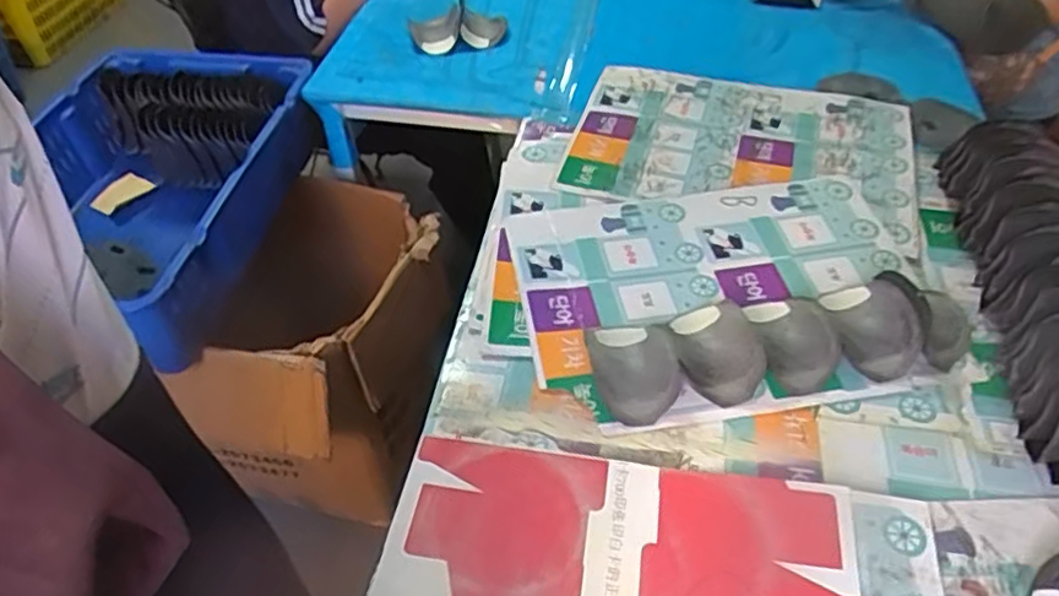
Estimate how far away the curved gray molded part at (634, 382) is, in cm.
87.1
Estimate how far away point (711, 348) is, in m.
0.872
